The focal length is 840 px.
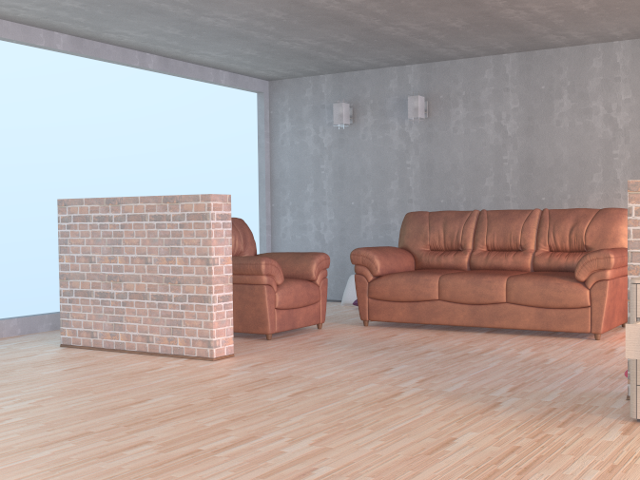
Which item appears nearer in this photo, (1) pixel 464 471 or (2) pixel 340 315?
(1) pixel 464 471

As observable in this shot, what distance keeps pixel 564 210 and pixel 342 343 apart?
2270mm

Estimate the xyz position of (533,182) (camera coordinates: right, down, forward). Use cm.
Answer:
(204, -54, 794)

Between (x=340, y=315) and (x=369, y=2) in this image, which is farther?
(x=340, y=315)

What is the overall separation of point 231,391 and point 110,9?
336 centimetres

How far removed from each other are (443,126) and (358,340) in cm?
310

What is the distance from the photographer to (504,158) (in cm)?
809

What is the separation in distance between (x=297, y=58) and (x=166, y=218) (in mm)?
3258

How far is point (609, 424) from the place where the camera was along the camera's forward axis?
3.51 meters

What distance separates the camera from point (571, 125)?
7728 millimetres

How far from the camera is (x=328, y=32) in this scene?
282 inches

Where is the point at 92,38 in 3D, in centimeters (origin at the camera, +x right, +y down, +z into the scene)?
(-195, -173, 737)

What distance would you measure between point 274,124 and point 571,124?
3394 mm

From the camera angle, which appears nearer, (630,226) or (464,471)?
(464,471)

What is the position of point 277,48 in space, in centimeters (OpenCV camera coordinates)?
(-39, -176, 782)

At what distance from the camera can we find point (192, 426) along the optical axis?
366cm

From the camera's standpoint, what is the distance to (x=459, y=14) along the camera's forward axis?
21.4 feet

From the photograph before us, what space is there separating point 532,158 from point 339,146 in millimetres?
2153

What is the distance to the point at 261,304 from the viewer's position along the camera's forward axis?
6221 mm

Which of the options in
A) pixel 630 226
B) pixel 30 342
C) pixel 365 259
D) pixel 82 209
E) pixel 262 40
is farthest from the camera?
pixel 262 40

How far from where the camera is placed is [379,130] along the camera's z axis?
883 cm

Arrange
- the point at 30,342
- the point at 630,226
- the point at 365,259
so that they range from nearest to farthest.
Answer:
the point at 630,226, the point at 30,342, the point at 365,259

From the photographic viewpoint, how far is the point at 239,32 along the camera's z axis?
7151 mm
